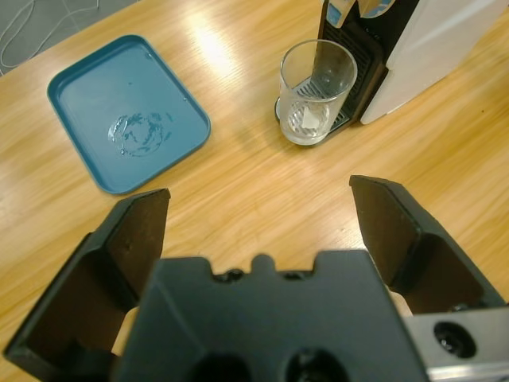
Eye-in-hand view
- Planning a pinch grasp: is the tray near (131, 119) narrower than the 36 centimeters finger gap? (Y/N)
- Y.
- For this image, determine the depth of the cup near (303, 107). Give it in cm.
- ~22.9 centimeters.
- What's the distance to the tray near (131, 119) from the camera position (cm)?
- ~33.8 centimeters.
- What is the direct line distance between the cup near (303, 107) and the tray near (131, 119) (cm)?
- ~25.2 centimeters.
